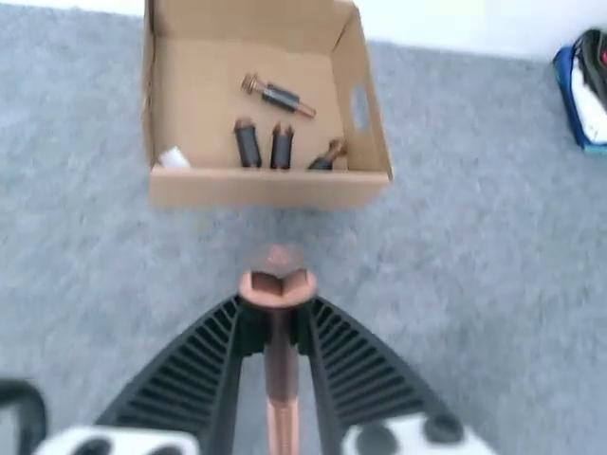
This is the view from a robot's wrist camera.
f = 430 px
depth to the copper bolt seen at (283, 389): 137 mm.
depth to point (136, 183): 293 mm.
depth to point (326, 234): 343 mm.
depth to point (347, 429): 76 mm.
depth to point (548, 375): 418 mm.
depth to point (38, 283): 267 mm.
